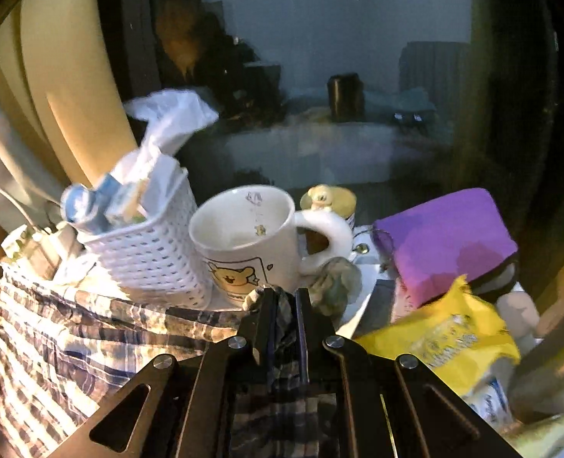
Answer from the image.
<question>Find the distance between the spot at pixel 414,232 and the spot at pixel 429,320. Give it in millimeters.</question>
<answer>128 millimeters</answer>
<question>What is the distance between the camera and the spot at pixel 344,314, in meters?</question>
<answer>0.181 meters</answer>
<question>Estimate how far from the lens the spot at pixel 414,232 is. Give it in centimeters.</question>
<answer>22.4 centimeters</answer>
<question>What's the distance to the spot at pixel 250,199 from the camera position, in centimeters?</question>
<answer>23.6 centimeters</answer>
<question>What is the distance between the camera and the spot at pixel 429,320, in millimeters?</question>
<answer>118 millimeters</answer>
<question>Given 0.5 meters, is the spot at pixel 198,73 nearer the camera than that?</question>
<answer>yep</answer>
